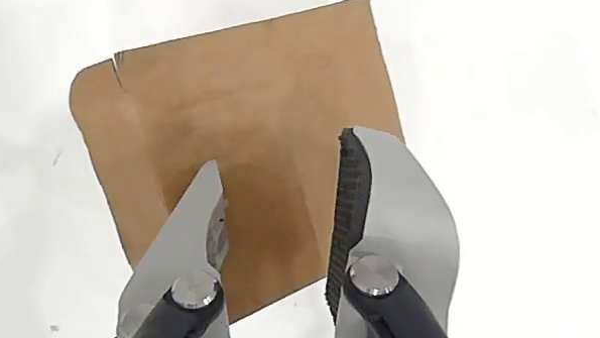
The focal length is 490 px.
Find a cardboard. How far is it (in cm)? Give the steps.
Position in the image: (259, 100)
Endpoints: (215, 31), (278, 298)
Span in the image = sqrt((278 - 215)**2 + (298 - 31)**2) = 274 px
Physical span ~ 7.7 cm
Distance = focal length * physical span / span in the image = 490 * 7.7 / 274 = 13.8 cm
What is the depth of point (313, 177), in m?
0.14
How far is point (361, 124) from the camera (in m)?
0.15
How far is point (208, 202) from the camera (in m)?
0.11
